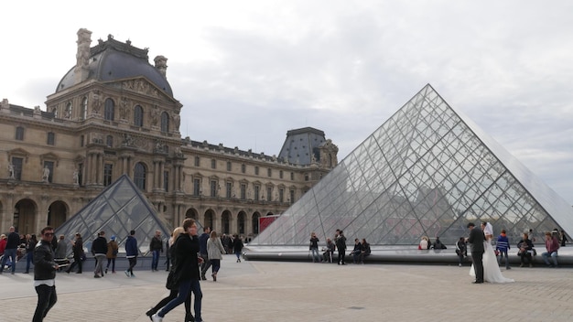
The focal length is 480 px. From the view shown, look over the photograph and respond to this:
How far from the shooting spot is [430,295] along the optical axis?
7.62 metres

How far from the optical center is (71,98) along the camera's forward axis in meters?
45.2

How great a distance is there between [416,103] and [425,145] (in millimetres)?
3813

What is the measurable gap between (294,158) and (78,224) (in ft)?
203

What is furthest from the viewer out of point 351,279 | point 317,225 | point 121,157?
point 121,157

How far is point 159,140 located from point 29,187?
13.1 m

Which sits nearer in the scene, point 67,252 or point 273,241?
point 67,252

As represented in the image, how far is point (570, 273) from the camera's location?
11078mm

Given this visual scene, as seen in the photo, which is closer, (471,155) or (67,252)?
(67,252)

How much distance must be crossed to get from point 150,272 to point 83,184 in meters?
31.6

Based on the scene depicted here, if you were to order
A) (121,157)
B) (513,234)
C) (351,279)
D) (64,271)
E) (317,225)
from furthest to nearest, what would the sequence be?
(121,157), (317,225), (513,234), (64,271), (351,279)

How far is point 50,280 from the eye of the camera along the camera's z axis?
5.07 meters

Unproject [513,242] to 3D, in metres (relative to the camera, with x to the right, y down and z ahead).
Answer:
(7.63, 2.76, 16.08)

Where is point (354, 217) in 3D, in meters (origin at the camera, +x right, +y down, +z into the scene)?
(2.76, 2.28, 19.31)

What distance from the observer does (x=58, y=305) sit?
7.11 meters

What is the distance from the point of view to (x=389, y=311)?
6.17 meters

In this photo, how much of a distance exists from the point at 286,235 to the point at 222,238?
10.1 m

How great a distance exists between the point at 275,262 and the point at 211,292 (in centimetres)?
983

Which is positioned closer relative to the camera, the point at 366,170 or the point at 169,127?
the point at 366,170

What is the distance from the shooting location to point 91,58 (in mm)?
47562

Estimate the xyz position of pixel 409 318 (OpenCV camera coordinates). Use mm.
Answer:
(1434, 1839, 5559)

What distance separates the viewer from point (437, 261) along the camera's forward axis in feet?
47.8

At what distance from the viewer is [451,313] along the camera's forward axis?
591 centimetres
